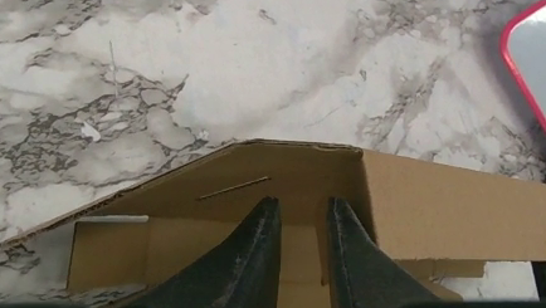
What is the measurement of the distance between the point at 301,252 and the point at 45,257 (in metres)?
0.123

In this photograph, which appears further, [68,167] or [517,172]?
[517,172]

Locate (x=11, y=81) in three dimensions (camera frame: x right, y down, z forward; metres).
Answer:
(-0.104, -0.030, 0.230)

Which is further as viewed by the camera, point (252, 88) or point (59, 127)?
point (252, 88)

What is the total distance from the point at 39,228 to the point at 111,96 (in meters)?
0.066

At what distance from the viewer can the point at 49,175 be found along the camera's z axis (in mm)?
230

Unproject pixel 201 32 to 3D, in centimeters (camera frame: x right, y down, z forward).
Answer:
(-3.7, -6.4, 29.0)

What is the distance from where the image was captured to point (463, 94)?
42.7cm

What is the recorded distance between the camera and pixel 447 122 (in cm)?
40.5

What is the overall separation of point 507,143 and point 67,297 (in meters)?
0.368

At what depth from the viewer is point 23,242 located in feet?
0.719

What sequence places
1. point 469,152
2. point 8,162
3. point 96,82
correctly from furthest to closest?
1. point 469,152
2. point 96,82
3. point 8,162

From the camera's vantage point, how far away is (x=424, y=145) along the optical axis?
0.381m

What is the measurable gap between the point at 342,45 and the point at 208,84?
110mm

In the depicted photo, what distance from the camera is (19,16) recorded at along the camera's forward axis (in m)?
0.238

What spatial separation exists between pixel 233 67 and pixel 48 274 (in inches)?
5.39

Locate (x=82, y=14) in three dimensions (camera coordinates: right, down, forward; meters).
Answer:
(-0.085, -0.063, 0.254)

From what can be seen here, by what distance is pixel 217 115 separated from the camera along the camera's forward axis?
0.933 feet

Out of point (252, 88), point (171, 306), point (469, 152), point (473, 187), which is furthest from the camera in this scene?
point (469, 152)

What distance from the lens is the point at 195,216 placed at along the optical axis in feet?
0.826

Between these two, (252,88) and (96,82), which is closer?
(96,82)

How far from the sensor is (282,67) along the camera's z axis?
0.318 m

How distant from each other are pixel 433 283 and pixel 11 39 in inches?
10.50
